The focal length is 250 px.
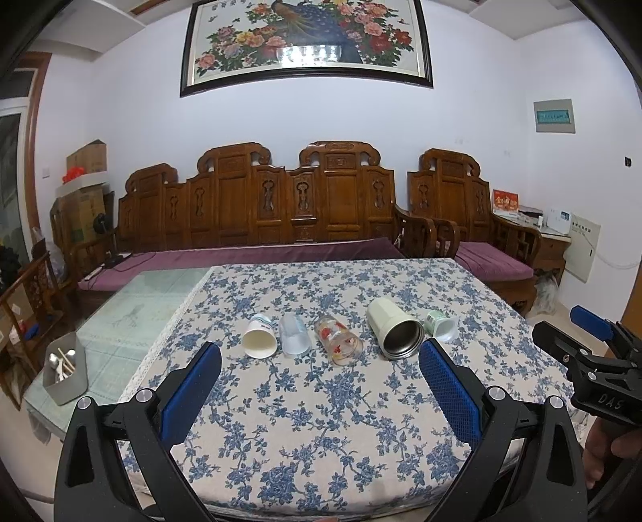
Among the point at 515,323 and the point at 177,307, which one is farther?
the point at 177,307

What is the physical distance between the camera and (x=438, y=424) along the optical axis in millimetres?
293

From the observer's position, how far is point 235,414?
32.5 cm

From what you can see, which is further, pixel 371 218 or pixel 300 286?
pixel 371 218

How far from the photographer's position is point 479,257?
3.876ft

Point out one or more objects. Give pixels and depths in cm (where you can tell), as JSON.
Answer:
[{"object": "grey utensil holder", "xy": [66, 374]}, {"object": "white paper cup", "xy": [260, 336], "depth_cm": 45.4}, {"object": "small pale green cup", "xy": [442, 325], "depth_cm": 47.1}, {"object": "clear plastic cup", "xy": [294, 335]}, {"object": "cream steel tumbler", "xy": [394, 333], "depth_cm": 46.4}, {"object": "table", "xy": [133, 317], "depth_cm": 57.6}]

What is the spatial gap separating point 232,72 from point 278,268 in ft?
4.821

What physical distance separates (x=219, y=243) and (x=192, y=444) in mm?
1440

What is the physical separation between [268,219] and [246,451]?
1.407 metres

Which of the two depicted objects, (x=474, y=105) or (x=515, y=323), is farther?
(x=474, y=105)

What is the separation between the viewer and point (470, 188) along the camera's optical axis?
1.520 m

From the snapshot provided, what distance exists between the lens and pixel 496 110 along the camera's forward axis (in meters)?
1.349

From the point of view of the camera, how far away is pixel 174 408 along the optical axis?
62 millimetres

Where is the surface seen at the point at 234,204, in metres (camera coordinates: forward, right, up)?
(1.527, -0.569, 0.372)

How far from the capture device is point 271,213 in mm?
1540

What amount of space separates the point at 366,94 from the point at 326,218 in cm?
91.4

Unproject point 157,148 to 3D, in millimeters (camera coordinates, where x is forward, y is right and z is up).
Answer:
(1422, -1226, 864)

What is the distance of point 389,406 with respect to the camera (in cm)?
34.1
